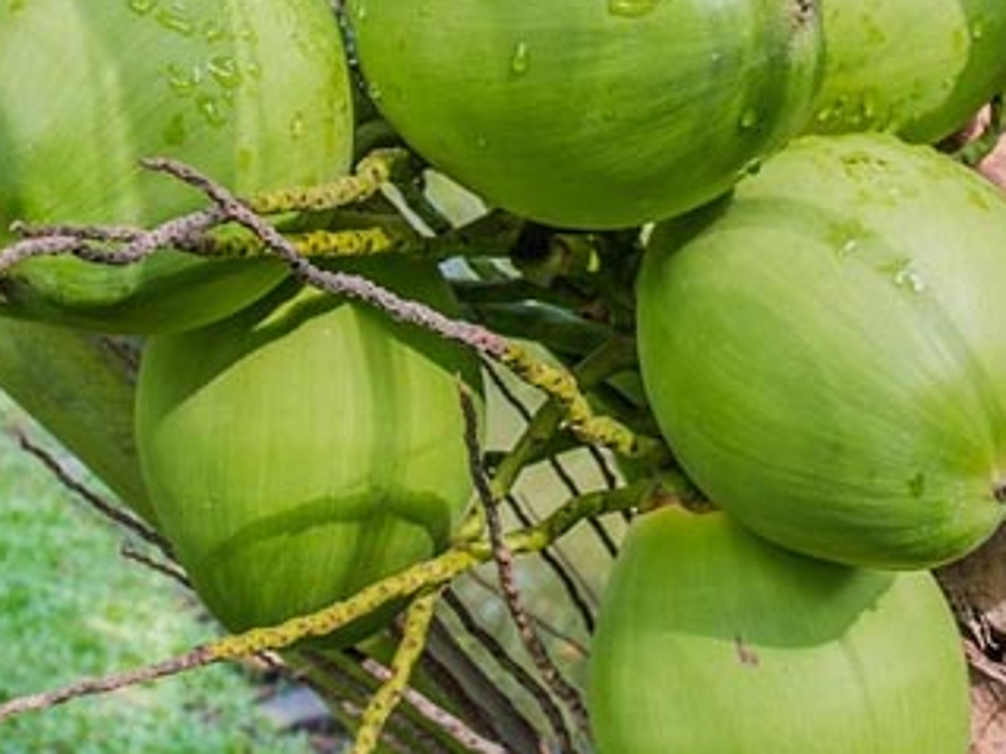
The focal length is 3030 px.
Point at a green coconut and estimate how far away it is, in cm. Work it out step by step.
Pixel: (591, 14)
Edges: (351, 20), (818, 7)
Size in pixels = √((818 - 351)² + (20 - 7)²) = 467 px
Actual size ≈ 20.4 cm
Depth = focal length · actual size / size in pixels = 3030 · 20.4 / 467 = 132.4 cm
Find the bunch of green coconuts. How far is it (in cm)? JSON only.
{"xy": [635, 134], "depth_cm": 131.9}
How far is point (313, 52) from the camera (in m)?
1.36
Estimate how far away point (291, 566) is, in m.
1.41
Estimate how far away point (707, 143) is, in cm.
132.7
